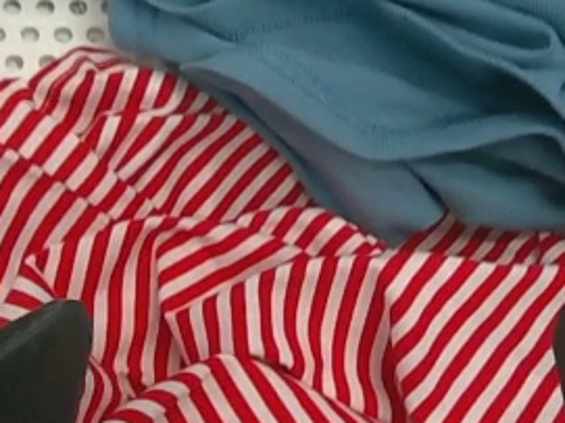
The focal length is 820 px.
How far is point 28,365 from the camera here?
0.404 feet

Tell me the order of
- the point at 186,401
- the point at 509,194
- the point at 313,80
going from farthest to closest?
the point at 509,194, the point at 313,80, the point at 186,401

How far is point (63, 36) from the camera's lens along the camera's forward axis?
32.0cm

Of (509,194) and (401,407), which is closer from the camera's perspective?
(401,407)

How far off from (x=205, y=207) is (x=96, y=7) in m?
0.09

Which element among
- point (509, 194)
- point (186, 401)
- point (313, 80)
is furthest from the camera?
point (509, 194)

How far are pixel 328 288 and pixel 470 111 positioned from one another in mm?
87

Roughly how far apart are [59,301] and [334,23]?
175mm

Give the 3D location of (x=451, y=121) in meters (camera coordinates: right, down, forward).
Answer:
(0.061, -0.032, 0.291)

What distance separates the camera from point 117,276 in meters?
0.27

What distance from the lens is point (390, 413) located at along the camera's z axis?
272 millimetres

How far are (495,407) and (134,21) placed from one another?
7.01 inches

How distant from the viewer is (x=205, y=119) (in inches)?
11.91

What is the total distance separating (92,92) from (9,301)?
8.3 centimetres

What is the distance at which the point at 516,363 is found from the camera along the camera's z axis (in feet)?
0.86

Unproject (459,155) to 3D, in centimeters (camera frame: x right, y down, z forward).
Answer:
(6.5, -2.0, 29.5)

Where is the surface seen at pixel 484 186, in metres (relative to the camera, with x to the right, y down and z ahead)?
(0.075, -0.009, 0.298)

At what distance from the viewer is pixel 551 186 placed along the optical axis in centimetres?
30.9

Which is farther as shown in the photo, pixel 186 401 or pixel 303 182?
pixel 303 182

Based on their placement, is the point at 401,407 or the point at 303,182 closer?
the point at 401,407

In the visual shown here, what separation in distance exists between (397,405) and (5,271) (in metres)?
0.14

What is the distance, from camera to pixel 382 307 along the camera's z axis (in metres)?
0.26

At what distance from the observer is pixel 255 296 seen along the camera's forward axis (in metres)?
0.26
